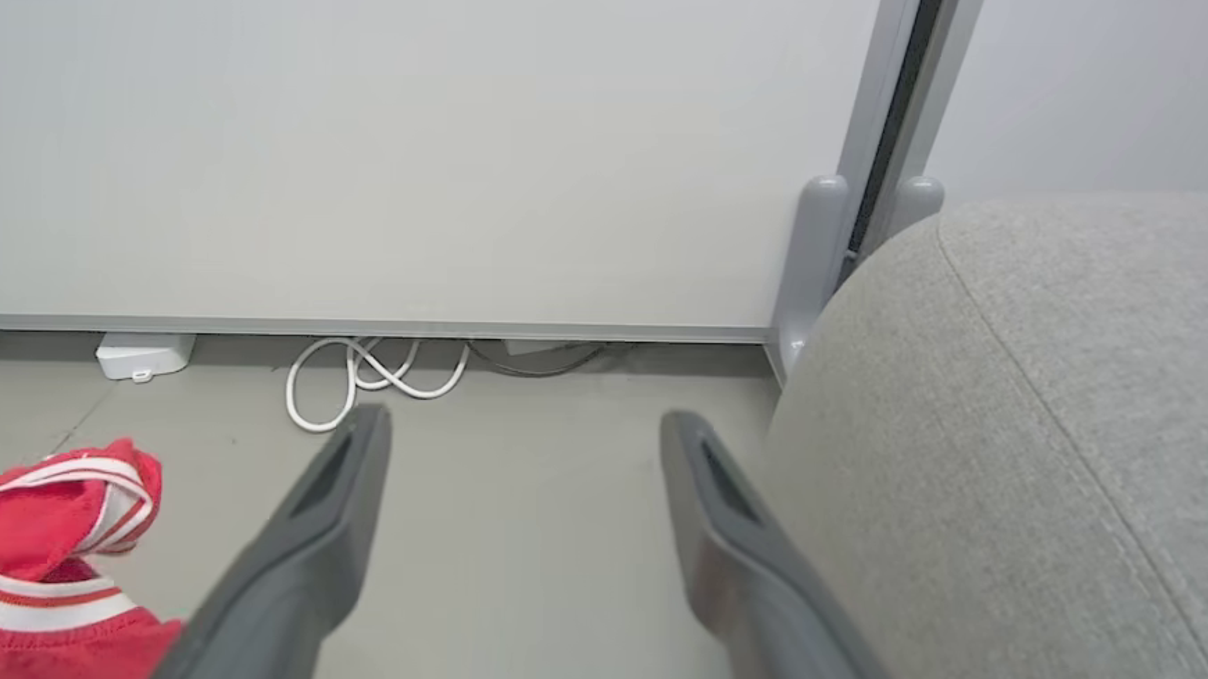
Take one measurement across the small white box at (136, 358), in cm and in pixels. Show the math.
Actual size ≈ 10.0 cm
Opposite edges: (97, 358), (189, 358)
Apparent size = 189 - 97 = 92 px
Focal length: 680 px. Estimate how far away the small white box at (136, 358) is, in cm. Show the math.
Depth = focal length × actual size / apparent size = 680 × 10.0 / 92 = 73.9 cm
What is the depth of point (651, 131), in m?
0.57
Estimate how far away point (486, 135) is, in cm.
58.3
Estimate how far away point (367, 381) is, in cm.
76.5
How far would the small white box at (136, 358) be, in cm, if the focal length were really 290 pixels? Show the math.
Depth = focal length × actual size / apparent size = 290 × 10.0 / 92 = 31.5 cm
